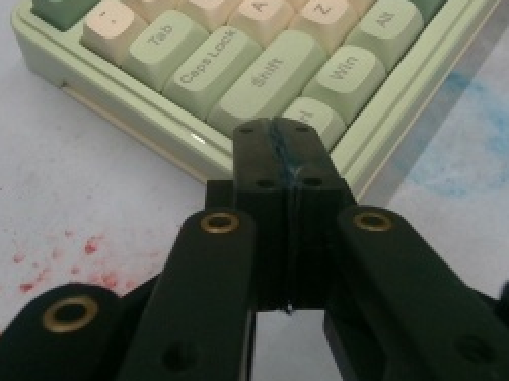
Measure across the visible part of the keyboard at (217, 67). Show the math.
Physical size: about 16.3 cm
Edges: (29, 67), (451, 67)
Size in pixels = 451 - 29 = 422 px
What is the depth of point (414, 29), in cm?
14.0
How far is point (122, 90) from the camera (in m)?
0.145
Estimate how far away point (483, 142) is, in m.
0.146
